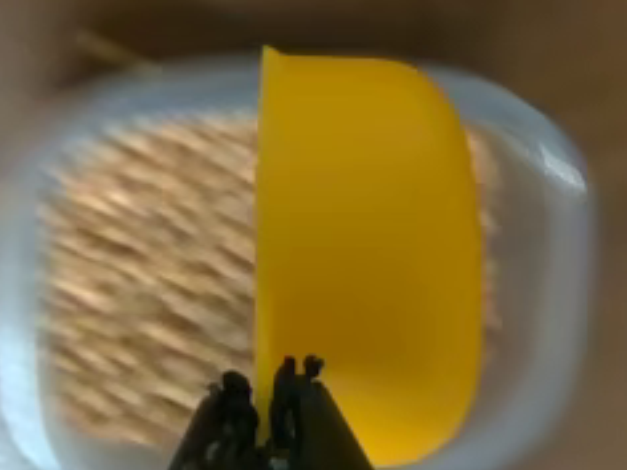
From the yellow scoop at (367, 248) to pixel (51, 389) it is 14 cm.
Between the yellow scoop at (367, 248) and pixel (498, 80), the one more in the foreground is the yellow scoop at (367, 248).
Along the camera's viewing axis, pixel (434, 362) is 11 cm out.
Along the camera's viewing axis, pixel (51, 389) is 23 cm out.
Measured from the camera, pixel (216, 120) is 21 cm away.
Between pixel (407, 359) and pixel (607, 330), the one closer to the camera is pixel (407, 359).
Measured point to point, pixel (407, 359) and pixel (216, 120) are 11 cm apart.
